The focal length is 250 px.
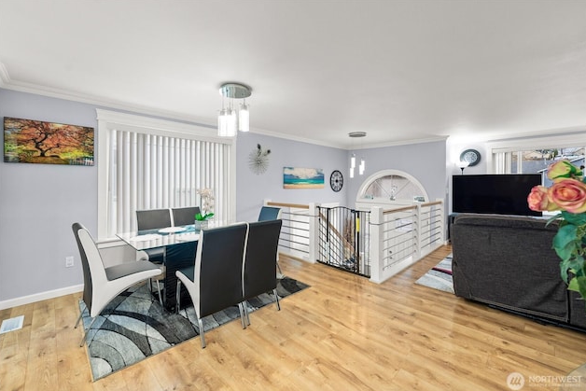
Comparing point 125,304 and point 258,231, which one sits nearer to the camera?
point 258,231

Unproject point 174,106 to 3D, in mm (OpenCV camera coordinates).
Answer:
(-1614, -1202, 3442)

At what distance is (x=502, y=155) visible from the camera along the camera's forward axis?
17.8ft

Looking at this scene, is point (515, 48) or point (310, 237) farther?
point (310, 237)

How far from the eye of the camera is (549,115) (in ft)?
12.0

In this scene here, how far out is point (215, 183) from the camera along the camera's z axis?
14.2 feet

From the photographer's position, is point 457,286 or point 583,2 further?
point 457,286

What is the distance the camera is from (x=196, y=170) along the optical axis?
13.5ft

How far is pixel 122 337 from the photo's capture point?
7.05ft

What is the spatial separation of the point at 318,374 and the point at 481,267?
6.52 feet

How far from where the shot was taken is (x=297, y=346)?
6.67 feet

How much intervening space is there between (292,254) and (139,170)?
2.75 metres

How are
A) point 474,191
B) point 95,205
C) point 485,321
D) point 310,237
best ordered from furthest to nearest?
point 474,191, point 310,237, point 95,205, point 485,321

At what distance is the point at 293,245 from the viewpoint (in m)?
5.49

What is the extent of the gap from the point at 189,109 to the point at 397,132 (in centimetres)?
382

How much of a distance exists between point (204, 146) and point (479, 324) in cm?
418

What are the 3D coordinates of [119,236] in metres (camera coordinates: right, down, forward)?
(-1.89, 0.45, 2.78)

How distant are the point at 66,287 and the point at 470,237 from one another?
4.55 meters

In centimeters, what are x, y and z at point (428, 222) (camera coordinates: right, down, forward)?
(266, 53, 496)

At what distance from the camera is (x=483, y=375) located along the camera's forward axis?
1706mm

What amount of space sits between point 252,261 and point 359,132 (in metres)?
3.74

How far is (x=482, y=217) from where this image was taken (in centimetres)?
251

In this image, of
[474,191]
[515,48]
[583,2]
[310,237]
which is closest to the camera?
[583,2]
